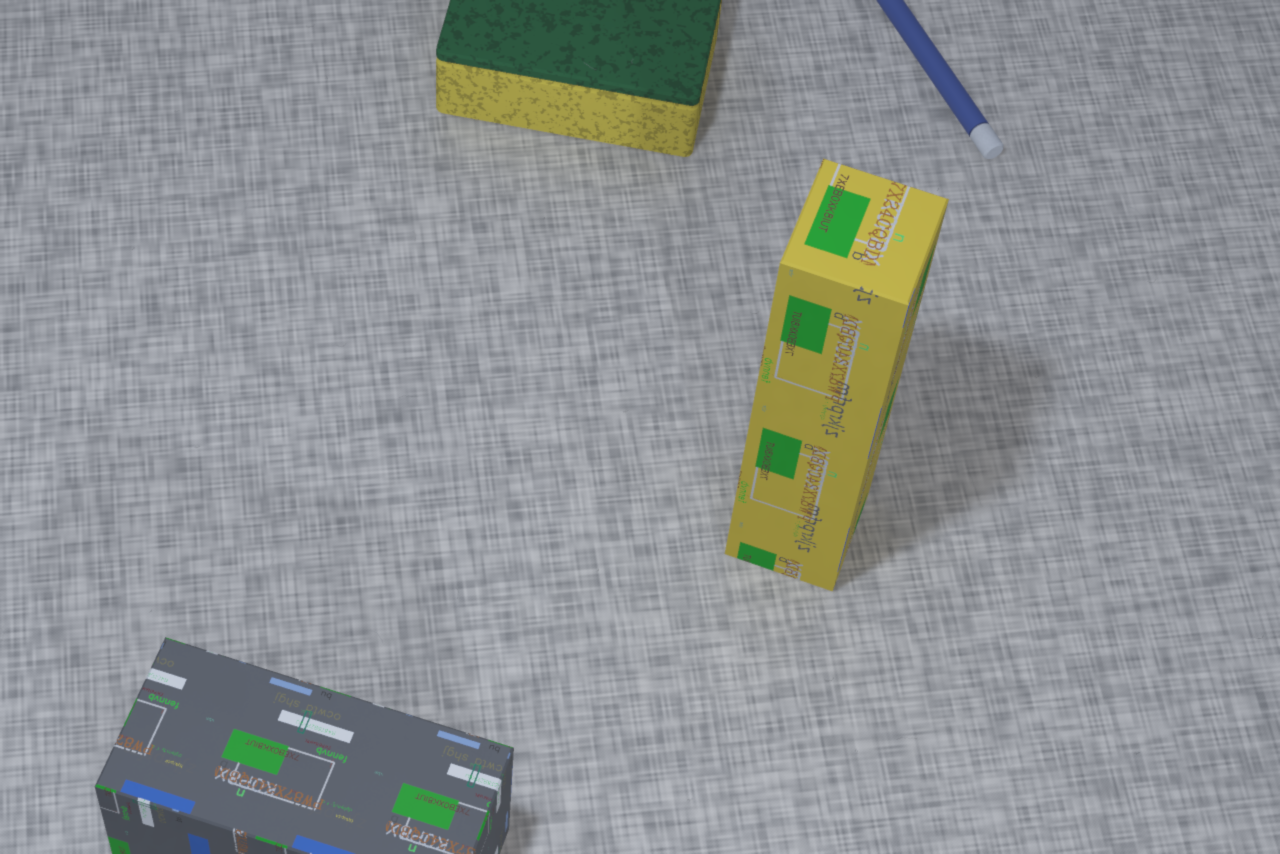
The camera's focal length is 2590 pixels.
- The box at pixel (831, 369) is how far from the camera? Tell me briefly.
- The box at pixel (831, 369) lies at roughly 87.8 cm from the camera.
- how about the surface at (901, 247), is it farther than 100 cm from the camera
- No.
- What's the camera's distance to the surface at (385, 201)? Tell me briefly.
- From the lens, the surface at (385, 201) is about 108.3 cm away.
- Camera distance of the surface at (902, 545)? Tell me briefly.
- The surface at (902, 545) sits 100.9 cm from the camera.
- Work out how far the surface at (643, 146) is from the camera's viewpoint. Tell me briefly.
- In camera coordinates, the surface at (643, 146) has a depth of 110.2 cm.
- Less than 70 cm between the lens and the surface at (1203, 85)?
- No.
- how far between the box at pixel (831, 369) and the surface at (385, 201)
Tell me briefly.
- As the crow flies, the box at pixel (831, 369) to the surface at (385, 201) is 27.7 cm.
